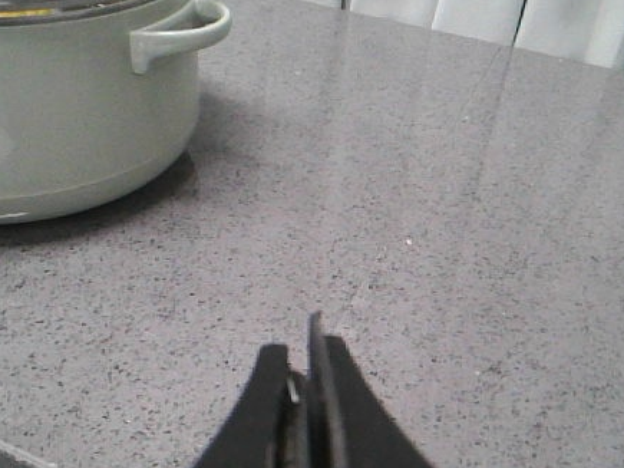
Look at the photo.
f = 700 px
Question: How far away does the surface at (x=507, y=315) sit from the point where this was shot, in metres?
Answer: The depth is 0.408 m.

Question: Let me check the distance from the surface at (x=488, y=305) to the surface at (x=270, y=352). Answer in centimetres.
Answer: approx 32.4 cm

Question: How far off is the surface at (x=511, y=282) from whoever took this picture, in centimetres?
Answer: 43.3 cm from the camera.

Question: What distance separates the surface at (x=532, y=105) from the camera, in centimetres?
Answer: Looks like 64.7 cm.

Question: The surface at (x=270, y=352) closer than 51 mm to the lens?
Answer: Nope

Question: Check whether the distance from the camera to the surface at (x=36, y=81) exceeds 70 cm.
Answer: Nope

